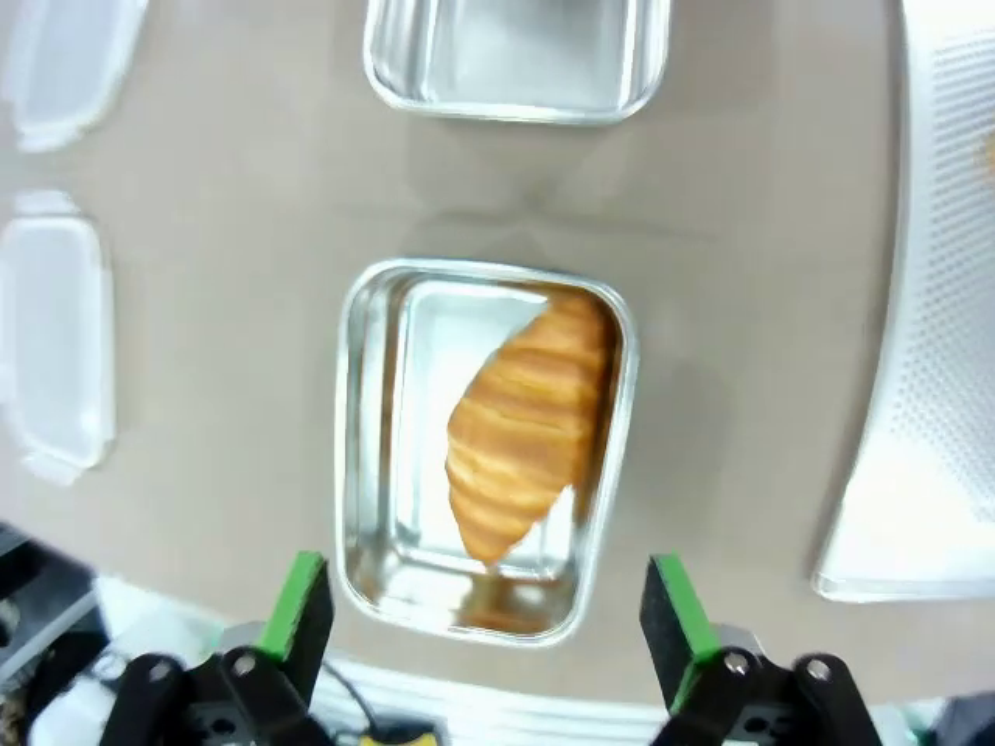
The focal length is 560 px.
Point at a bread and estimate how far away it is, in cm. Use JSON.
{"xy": [523, 423], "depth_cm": 25.1}
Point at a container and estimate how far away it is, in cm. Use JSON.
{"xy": [516, 61], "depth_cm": 24.5}
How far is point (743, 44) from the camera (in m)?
0.226
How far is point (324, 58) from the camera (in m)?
0.258
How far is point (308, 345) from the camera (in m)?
0.306
